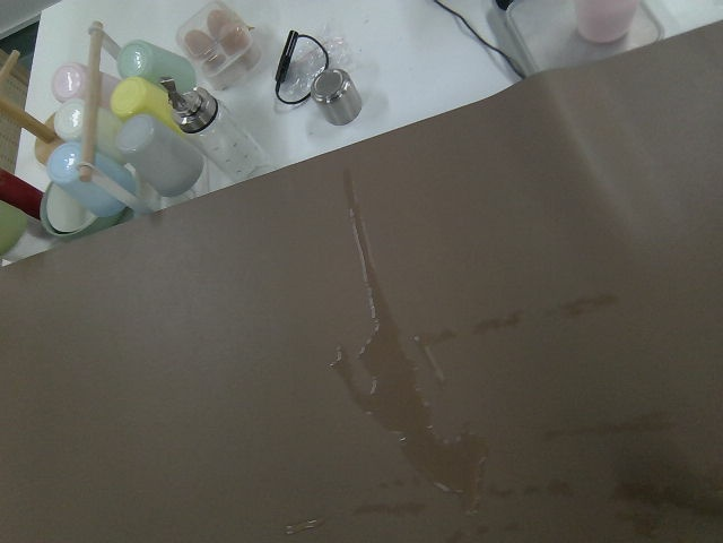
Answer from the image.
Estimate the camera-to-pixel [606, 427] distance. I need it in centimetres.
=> around 39.6 centimeters
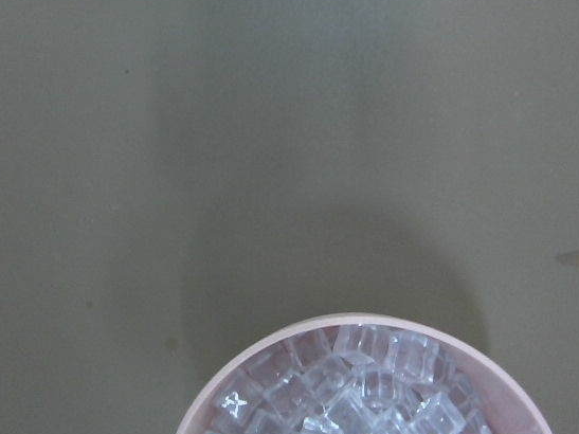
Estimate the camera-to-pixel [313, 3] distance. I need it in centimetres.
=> around 32.6 centimeters
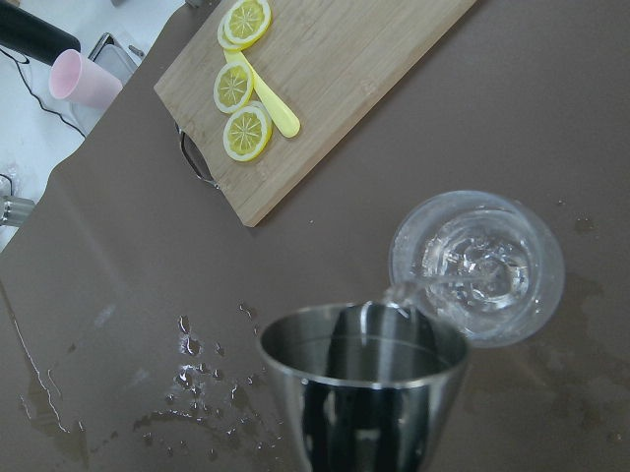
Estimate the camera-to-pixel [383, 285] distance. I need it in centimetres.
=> around 41.3 centimeters
